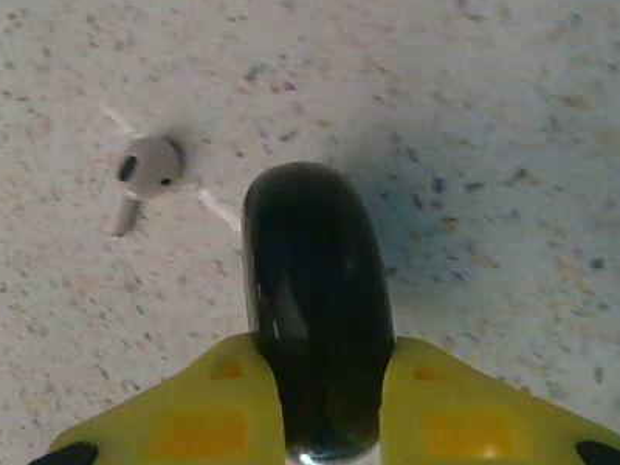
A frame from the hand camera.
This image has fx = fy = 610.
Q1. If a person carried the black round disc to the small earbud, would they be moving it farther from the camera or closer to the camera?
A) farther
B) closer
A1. A) farther

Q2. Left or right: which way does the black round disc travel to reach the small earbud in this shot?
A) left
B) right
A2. A) left

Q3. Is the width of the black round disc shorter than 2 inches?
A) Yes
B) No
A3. A) Yes

